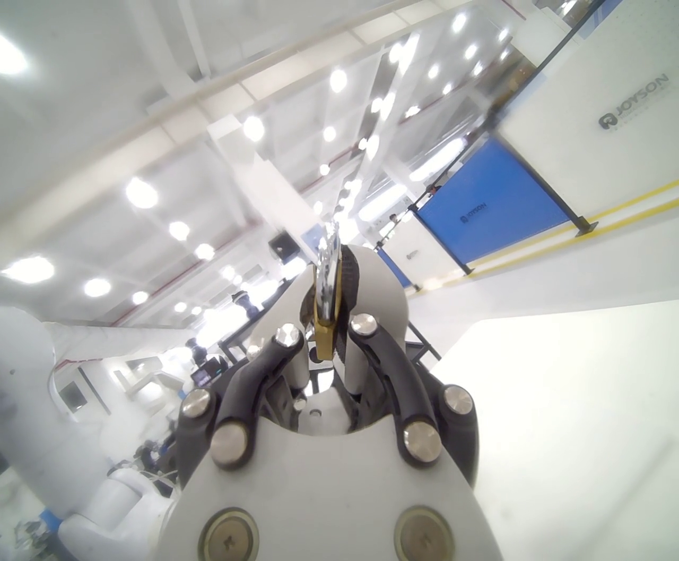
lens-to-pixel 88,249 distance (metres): 2.97
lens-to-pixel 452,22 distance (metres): 3.19
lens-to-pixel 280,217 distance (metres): 2.79
